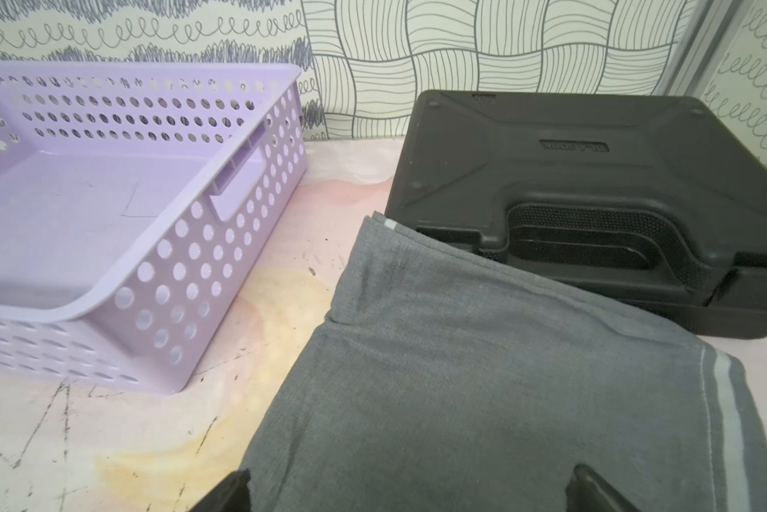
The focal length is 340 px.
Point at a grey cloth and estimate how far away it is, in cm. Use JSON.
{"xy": [474, 376], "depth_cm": 19.1}
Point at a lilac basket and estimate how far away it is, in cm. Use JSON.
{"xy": [115, 178], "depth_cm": 33.3}
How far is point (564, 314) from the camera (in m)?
0.20
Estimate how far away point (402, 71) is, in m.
0.37
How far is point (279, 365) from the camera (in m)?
0.21
